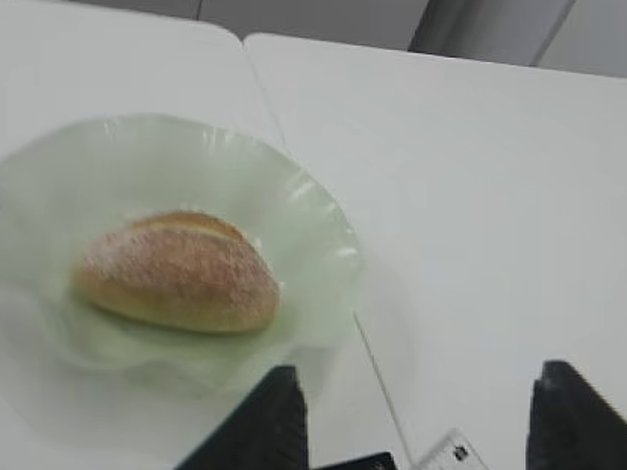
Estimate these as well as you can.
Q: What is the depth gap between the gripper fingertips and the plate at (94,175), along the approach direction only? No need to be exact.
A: Approximately 353 millimeters
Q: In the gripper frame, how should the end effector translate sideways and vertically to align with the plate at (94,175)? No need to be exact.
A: Left 198 millimeters; down 93 millimeters
